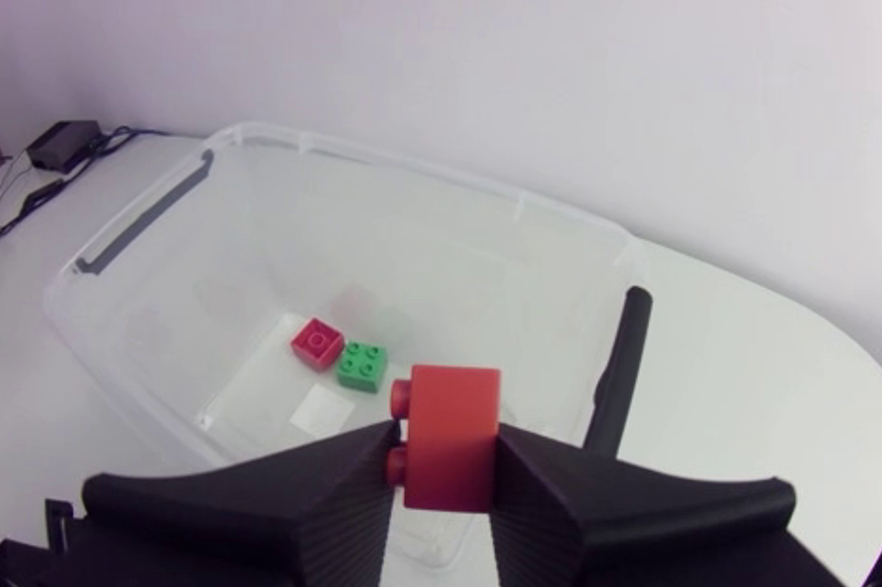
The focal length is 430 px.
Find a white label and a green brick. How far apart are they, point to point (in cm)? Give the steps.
White label: at (322, 412), depth ≈ 31.8 cm
Green brick: at (363, 358), depth ≈ 32.4 cm
Gap in the image plane ≈ 5.4 cm
Depth gap = 32.4 - 31.8 = 0.6 cm
Distance = √(gap in the image plane² + depth gap²) = √(5.4² + 0.6²) = 5.4 cm
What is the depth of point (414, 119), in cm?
46.8
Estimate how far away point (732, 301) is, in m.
0.408
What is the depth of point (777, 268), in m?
0.420
